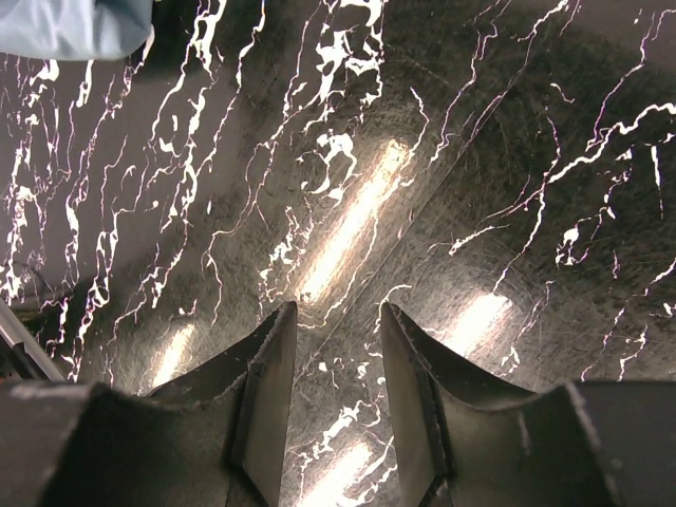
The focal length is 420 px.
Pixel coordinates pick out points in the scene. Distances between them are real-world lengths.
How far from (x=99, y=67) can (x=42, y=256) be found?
0.704ft

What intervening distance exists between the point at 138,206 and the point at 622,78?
339 mm

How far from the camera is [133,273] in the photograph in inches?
14.32

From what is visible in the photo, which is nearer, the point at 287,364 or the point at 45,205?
the point at 287,364

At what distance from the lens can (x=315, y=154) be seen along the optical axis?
0.851 ft

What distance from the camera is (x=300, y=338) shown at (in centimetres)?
29.0

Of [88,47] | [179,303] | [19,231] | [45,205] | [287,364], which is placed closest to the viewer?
[287,364]

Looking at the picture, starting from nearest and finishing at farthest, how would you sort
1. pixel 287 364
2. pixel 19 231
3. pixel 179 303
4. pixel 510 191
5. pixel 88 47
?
pixel 287 364, pixel 510 191, pixel 88 47, pixel 179 303, pixel 19 231

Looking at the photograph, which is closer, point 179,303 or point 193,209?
point 193,209

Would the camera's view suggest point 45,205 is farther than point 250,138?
Yes

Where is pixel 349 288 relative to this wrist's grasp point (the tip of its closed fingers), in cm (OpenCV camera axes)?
(0.6, 0.0, 11.5)

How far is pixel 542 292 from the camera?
21.2cm

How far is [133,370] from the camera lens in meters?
0.39

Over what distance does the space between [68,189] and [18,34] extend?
148 millimetres

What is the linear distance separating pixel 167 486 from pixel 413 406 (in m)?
0.05

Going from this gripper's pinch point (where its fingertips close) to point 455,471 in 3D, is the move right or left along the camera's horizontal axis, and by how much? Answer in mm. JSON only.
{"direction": "right", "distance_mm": 18}

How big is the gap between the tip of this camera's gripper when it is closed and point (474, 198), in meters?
0.11

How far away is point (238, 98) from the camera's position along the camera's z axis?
0.28m

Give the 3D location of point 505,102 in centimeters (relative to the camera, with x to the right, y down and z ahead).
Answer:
(8.1, -7.7, 20.5)

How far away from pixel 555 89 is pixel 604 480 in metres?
0.21

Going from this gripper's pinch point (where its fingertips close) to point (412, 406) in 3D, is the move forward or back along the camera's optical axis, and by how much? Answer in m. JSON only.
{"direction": "back", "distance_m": 0.063}

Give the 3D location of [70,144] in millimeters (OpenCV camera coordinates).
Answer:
(-249, -104, 375)

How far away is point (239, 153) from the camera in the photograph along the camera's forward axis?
0.29 meters

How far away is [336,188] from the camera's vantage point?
25.6cm

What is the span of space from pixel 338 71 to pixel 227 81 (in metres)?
0.09

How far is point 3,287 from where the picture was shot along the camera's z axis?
483mm

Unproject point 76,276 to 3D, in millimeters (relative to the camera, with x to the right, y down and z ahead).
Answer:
(-264, 18, 407)
